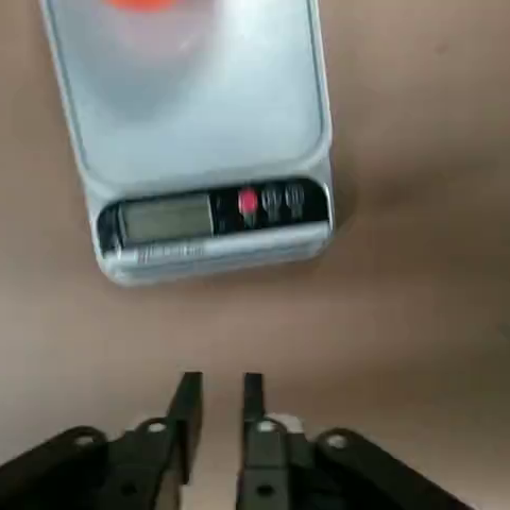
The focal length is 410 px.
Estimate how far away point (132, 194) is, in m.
0.234
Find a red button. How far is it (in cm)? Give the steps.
Location: (248, 202)
Opposite edges: (248, 188), (248, 215)
Size in pixels = 215 - 188 = 27 px
Real size ≈ 1.6 cm
Depth = focal length × real size / size in pixels = 410 × 1.6 / 27 = 24.3 cm
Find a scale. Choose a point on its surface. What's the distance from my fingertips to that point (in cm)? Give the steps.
Where the fingertips would meet: pixel (224, 394), depth ≈ 15.6 cm
Scale: pixel (196, 101), depth ≈ 22.7 cm
Ahead = object depth - fingertip depth = 22.7 - 15.6 = 7.1 cm
Right of the fingertips ≈ -1.9 cm
Down from the fingertips ≈ -13.9 cm
Distance = √(ahead² + right² + down²) = √(7.1² + (-1.9)² + (-13.9)²) = 15.7 cm
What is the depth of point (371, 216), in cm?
28.5
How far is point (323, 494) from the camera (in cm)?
9.9
